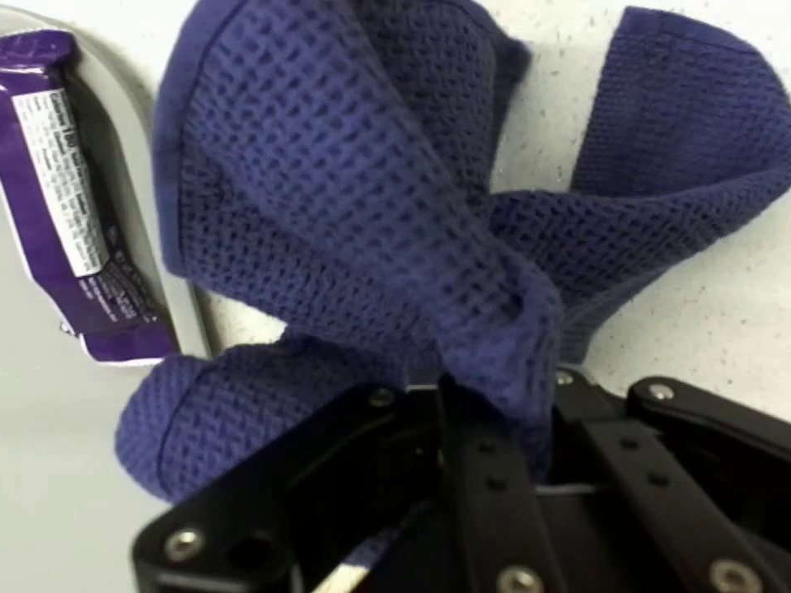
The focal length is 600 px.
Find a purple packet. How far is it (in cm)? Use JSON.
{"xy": [3, 75], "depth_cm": 21.6}
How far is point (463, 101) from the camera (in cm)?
14.9
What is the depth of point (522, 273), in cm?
12.0
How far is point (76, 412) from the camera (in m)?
0.309
